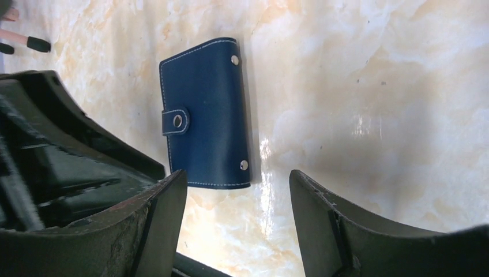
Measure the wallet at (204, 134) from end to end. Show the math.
Real size ≈ 10.4 cm
Edges: (198, 45), (208, 187)
Size in pixels = √((208 - 198)² + (187 - 45)²) = 142 px
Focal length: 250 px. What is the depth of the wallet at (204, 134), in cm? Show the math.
Distance from the camera = focal length × real size / size in pixels = 250 × 10.4 / 142 = 18.3 cm
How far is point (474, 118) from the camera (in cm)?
11.0
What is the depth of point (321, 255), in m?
0.091
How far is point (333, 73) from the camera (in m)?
0.144
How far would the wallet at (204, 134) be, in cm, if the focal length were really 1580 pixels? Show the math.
Distance from the camera = focal length × real size / size in pixels = 1580 × 10.4 / 142 = 115.7 cm
